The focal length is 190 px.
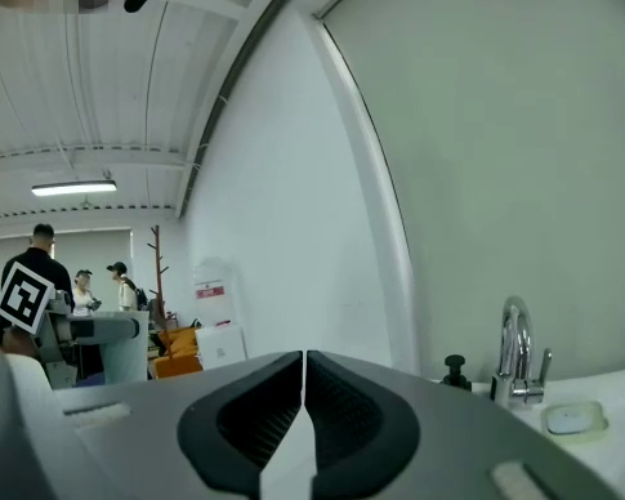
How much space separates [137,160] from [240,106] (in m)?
1.802

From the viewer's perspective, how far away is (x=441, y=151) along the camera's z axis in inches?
18.96

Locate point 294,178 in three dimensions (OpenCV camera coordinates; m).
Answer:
(-0.074, -0.297, 0.780)

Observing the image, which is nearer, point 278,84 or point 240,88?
point 278,84

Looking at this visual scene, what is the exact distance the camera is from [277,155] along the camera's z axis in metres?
0.873

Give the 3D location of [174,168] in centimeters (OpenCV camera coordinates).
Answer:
(-187.9, -114.3, 223.2)

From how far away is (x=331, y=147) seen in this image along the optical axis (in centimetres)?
62.5

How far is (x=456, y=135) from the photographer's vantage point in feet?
1.453

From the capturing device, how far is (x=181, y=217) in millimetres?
3873

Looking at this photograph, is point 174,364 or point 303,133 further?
point 174,364

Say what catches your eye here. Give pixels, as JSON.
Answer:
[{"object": "faucet", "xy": [518, 349]}]

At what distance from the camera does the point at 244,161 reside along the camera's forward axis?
1.168 meters

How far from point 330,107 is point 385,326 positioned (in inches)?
29.40

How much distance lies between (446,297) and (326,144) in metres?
0.623

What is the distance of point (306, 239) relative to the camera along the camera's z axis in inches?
29.11

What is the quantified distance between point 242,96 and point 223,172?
629 millimetres

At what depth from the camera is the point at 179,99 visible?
1458 millimetres

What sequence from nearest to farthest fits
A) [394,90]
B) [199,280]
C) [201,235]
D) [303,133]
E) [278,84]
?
[394,90]
[303,133]
[278,84]
[199,280]
[201,235]
